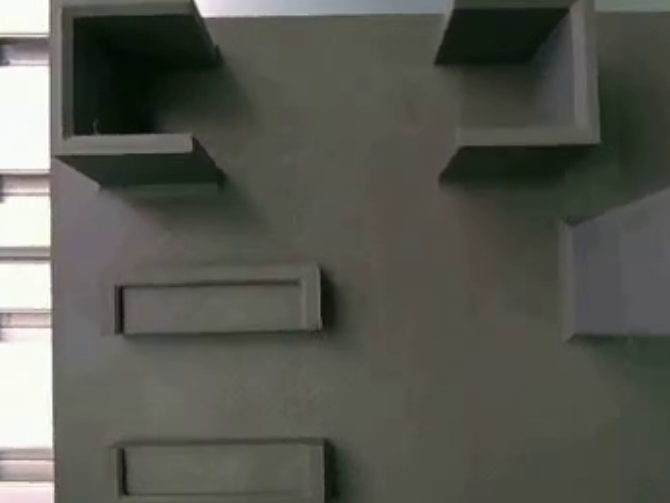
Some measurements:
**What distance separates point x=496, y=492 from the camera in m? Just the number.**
0.208

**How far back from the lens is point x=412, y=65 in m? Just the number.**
0.218

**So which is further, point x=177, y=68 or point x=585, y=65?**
point x=177, y=68

